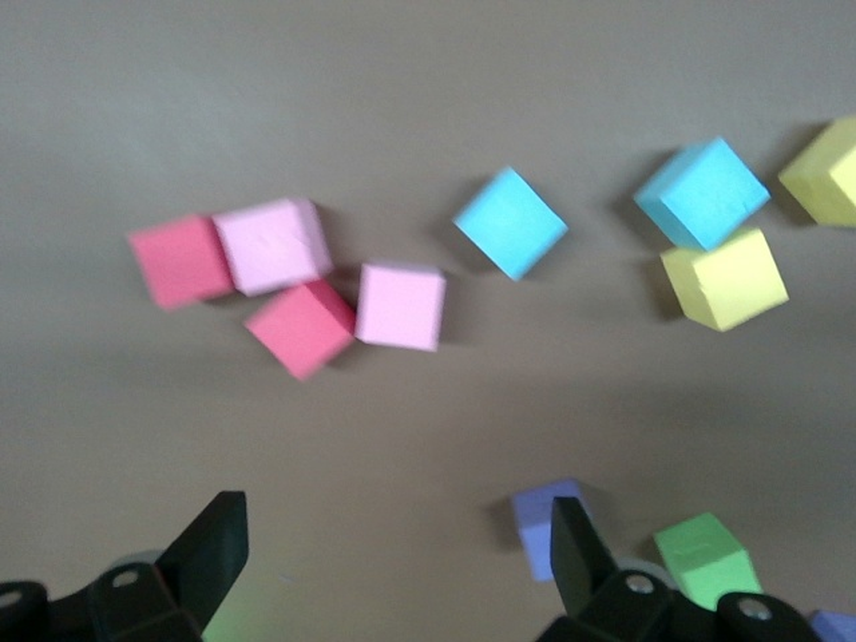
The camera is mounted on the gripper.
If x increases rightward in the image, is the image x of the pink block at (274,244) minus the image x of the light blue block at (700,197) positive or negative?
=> negative
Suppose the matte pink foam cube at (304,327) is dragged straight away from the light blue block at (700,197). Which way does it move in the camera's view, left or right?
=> left
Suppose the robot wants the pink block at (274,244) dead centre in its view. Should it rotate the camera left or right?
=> left
